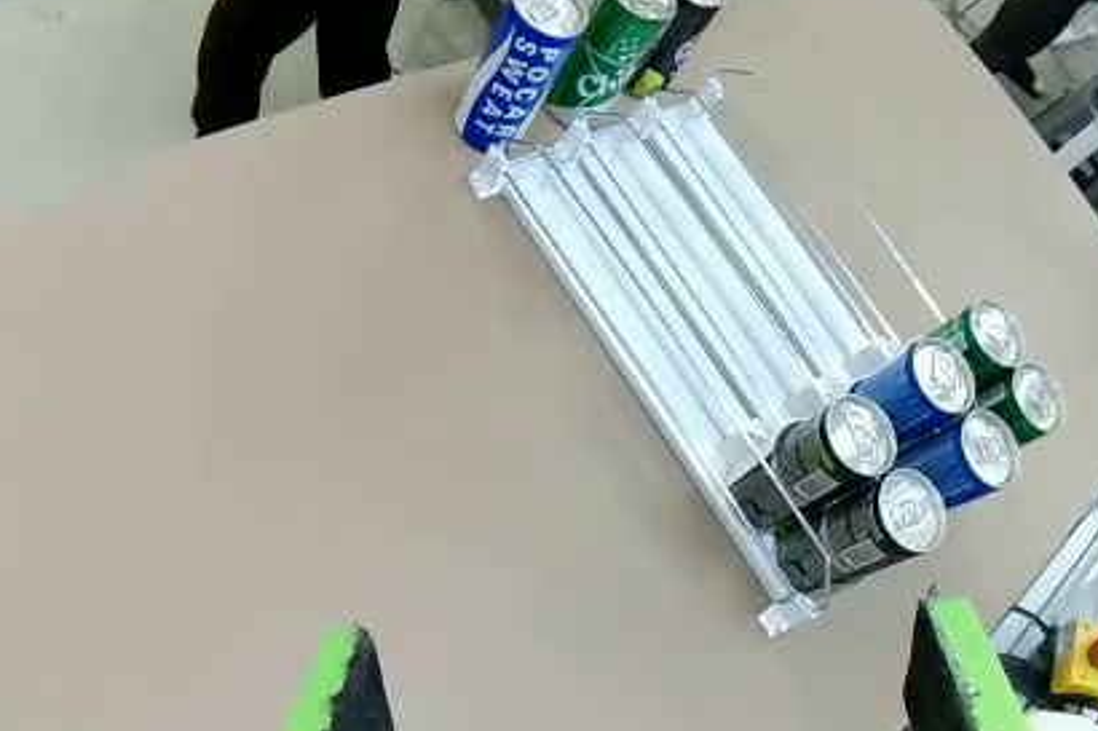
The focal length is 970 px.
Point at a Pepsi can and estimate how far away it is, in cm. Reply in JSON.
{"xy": [925, 392], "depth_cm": 57.0}
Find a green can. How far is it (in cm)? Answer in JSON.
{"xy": [984, 333], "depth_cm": 61.3}
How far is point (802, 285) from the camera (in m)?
0.756
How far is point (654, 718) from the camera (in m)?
0.564
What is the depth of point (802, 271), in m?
0.762
